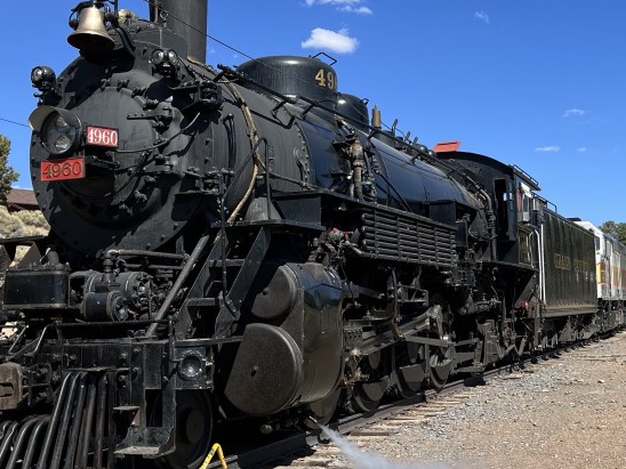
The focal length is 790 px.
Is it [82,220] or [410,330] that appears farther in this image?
[410,330]

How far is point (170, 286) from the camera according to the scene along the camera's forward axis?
662 centimetres

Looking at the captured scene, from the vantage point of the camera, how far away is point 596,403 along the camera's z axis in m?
11.0

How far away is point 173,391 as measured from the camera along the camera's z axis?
5784mm

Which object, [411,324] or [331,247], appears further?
[411,324]

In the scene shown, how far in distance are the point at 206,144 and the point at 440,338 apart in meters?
5.06

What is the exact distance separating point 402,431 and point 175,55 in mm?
4734

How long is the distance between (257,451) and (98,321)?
6.86 feet

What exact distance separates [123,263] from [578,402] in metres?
7.30

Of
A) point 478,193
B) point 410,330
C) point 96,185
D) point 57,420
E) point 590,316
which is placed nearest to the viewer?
point 57,420

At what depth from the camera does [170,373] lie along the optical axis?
5782mm

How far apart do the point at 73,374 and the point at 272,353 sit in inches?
58.9

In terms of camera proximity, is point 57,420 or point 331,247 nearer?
point 57,420

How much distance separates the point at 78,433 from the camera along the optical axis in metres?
5.61

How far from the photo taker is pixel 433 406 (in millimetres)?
10661

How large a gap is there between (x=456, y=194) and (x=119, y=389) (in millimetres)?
7901

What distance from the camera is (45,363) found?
604 centimetres

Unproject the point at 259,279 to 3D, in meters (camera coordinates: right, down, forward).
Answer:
(-0.44, 0.37, 6.67)

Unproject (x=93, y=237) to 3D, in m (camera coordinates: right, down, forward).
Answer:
(-1.96, 0.03, 7.19)

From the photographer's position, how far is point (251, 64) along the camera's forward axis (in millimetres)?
10511

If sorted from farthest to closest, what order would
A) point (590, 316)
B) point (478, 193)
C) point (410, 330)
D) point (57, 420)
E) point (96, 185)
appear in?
point (590, 316) → point (478, 193) → point (410, 330) → point (96, 185) → point (57, 420)

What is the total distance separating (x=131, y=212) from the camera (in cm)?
690

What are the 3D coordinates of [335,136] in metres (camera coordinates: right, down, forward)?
(0.27, -1.19, 9.60)
